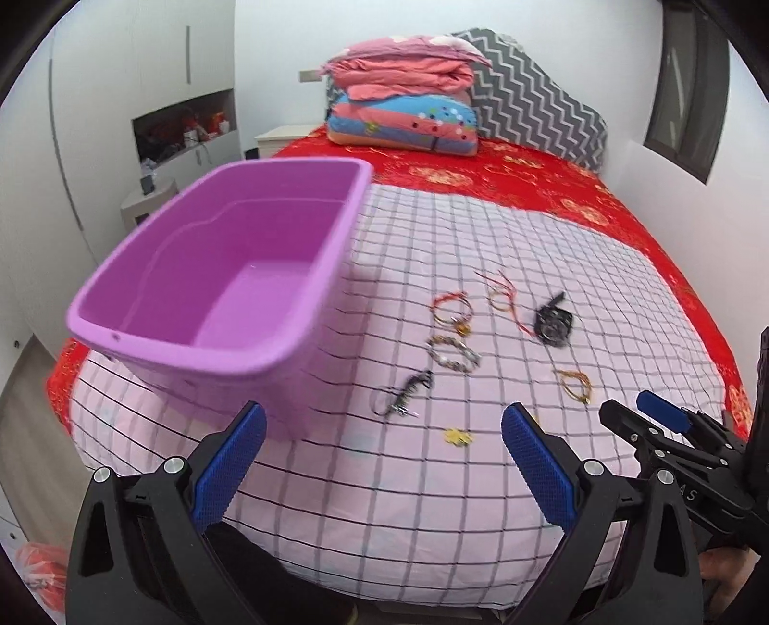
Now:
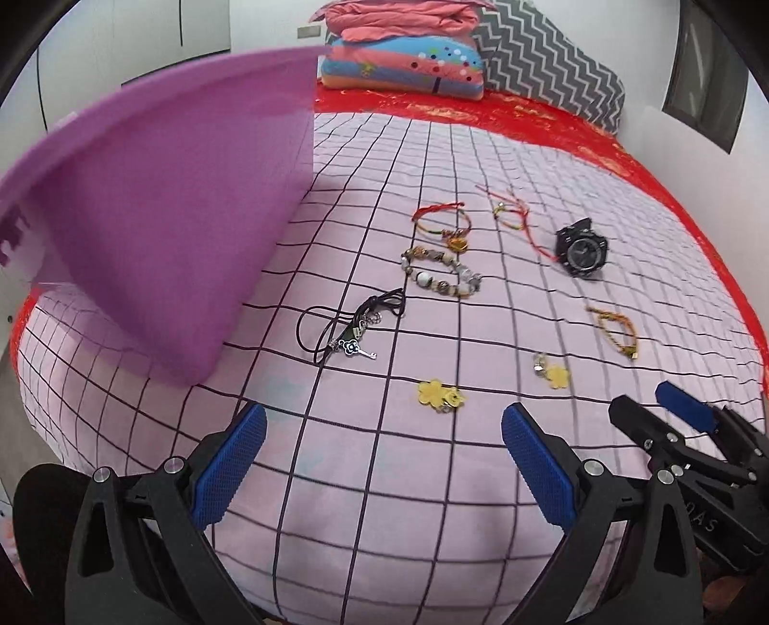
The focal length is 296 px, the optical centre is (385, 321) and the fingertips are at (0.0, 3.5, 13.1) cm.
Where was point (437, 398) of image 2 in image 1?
[456, 438]
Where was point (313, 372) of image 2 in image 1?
[380, 427]
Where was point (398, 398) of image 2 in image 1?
[433, 439]
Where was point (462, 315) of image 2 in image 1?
[468, 385]
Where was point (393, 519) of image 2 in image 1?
[435, 509]
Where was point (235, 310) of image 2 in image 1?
[320, 387]
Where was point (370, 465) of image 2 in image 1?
[419, 479]
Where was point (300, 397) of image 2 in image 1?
[373, 443]
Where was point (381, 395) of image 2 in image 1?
[423, 439]
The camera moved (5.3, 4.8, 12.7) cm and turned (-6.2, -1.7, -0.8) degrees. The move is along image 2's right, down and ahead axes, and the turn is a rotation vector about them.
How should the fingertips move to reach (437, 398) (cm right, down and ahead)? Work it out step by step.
In image 1: (456, 438)
Lens distortion: too large to triangulate
Estimated depth ≈ 18.9 cm
Right of the camera ≈ 3.4 cm
Down from the camera ≈ 5.1 cm
Offset = (right, down, depth) − fingertips = (3.4, 5.1, 18.9) − (0.0, 3.5, 13.1) = (3.4, 1.6, 5.8) cm
Would closing now pinch that exact spot? no
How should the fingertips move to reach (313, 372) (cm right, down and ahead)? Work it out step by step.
In image 1: (380, 427)
Lens distortion: small
Corrected for the turn = (380, 427) rotated by (6.2, 1.7, 0.8) degrees = (388, 392)
Parallax in x = 388 − 313 = 75 px
Pixels from centre = 388 − 385 = 3 px
Depth = (focal length × move right − pixels from centre × move ahead) / parallax = (296 × 5.3 − 3 × 12.7) / 75 = (1568.8 − 38.1) / 75 = 1530.7 / 75 = 20.4 cm
Right of the camera ≈ -5.1 cm
Down from the camera ≈ 3.7 cm
Offset = (right, down, depth) − fingertips = (-5.1, 3.7, 20.4) − (0.0, 3.5, 13.1) = (-5.1, 0.2, 7.3) cm
Would closing now pinch that exact spot? no
